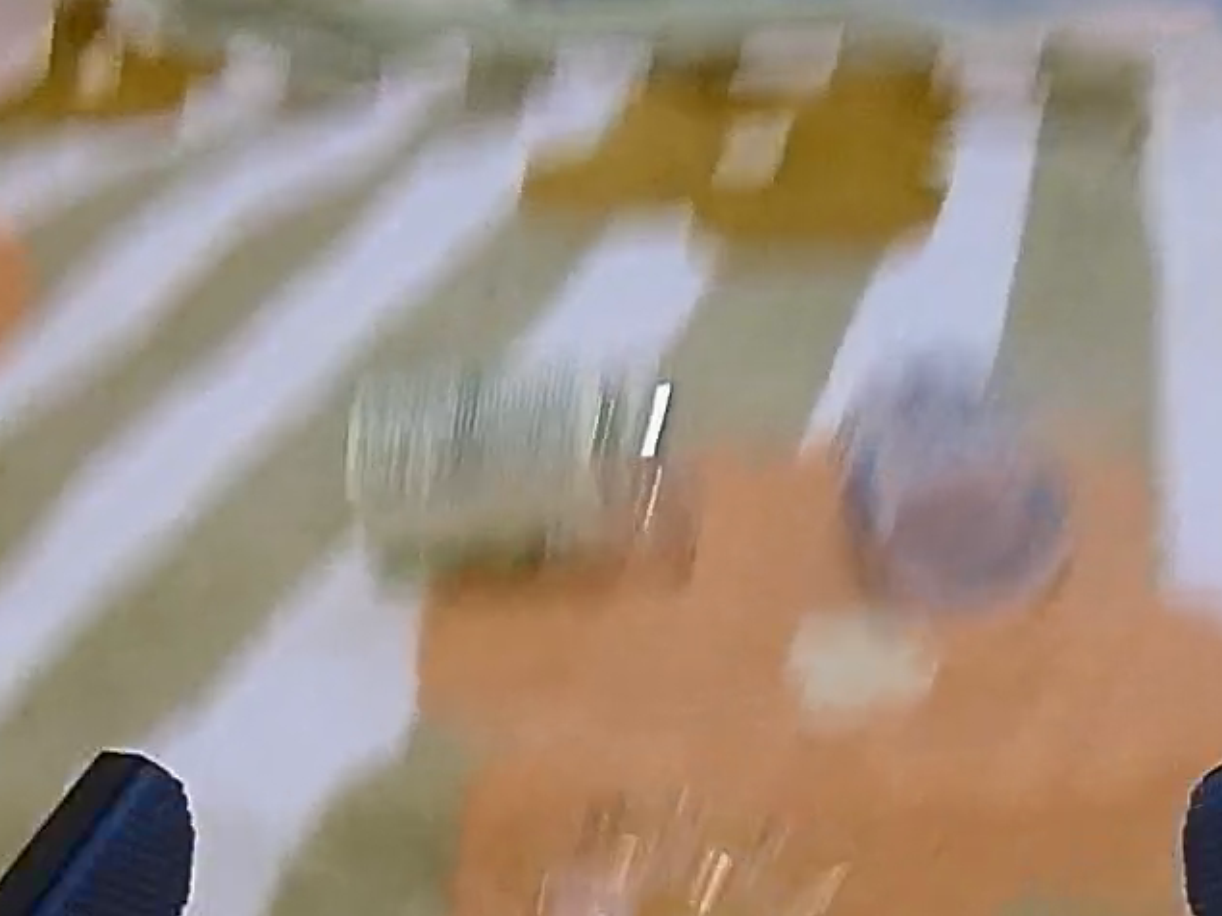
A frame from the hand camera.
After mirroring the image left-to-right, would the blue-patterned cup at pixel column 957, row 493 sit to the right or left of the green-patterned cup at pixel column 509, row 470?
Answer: Left
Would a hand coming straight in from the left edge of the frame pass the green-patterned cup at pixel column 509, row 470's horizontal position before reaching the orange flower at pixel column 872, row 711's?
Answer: Yes
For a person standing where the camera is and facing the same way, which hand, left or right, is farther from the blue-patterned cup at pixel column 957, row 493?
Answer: Left
